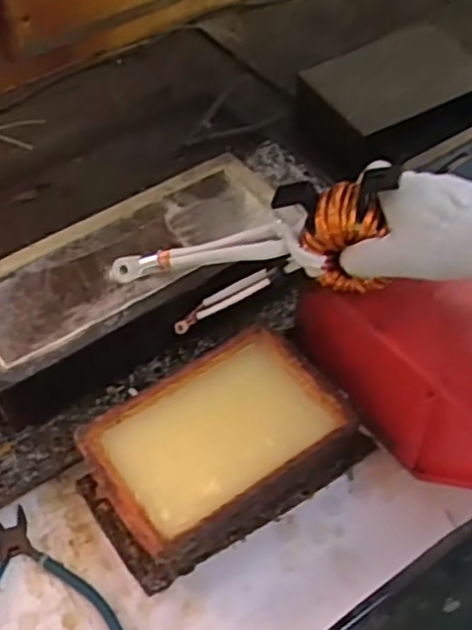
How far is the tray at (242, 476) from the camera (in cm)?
58.7
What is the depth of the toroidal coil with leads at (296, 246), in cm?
60.8
